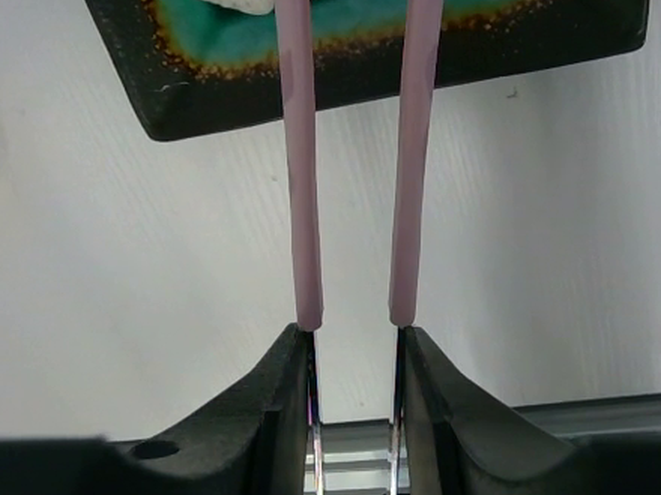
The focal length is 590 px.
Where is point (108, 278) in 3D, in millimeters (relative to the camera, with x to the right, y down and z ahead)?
(-128, 18, 347)

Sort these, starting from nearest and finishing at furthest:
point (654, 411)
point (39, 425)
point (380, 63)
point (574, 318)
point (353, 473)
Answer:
1. point (380, 63)
2. point (574, 318)
3. point (654, 411)
4. point (353, 473)
5. point (39, 425)

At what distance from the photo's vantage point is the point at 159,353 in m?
0.373

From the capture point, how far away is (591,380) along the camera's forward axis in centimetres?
32.2

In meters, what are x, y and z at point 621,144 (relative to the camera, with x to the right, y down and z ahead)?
(0.128, -0.045, 0.252)

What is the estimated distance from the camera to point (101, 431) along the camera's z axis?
426 millimetres

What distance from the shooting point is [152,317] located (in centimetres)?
35.7

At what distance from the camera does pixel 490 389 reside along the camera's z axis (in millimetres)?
339

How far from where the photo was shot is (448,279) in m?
0.305

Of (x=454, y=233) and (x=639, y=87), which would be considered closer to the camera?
(x=639, y=87)

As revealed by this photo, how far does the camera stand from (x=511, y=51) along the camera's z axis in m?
0.217

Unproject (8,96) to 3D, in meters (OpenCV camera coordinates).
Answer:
(-0.157, -0.074, 0.295)

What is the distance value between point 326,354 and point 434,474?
0.274 meters

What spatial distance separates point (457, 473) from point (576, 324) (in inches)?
10.63

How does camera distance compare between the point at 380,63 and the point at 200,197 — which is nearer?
the point at 380,63

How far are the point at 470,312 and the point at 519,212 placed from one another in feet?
0.214

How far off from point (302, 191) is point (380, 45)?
0.406 ft

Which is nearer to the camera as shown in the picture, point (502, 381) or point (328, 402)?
point (502, 381)

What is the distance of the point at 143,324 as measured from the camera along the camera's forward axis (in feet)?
1.189

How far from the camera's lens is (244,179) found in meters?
0.297

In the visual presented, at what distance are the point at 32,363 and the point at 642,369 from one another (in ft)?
1.248

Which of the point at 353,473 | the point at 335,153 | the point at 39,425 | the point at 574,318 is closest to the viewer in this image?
the point at 335,153

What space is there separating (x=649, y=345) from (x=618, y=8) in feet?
0.604
